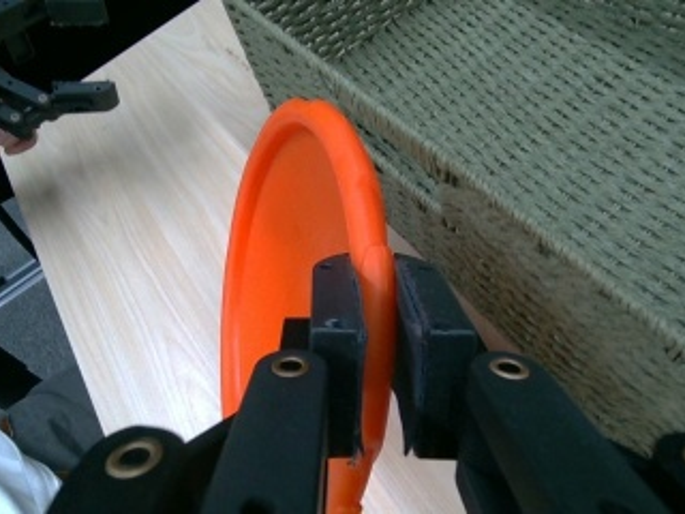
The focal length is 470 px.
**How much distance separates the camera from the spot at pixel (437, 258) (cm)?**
Relative to the camera, the spot at pixel (437, 258) sits at a depth of 29.9 centimeters.

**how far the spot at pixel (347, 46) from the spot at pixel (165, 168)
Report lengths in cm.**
The direct distance between the spot at pixel (347, 46) and the spot at pixel (165, 168) works out to 20.2 centimeters.

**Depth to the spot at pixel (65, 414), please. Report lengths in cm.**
The spot at pixel (65, 414) is at a depth of 43.0 centimeters.

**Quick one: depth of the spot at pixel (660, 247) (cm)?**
As far as I can tell, the spot at pixel (660, 247) is 28.9 centimeters from the camera.

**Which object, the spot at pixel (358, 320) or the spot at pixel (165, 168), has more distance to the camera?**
Comparing how far the spot at pixel (358, 320) and the spot at pixel (165, 168) are from the camera, the farther is the spot at pixel (165, 168).

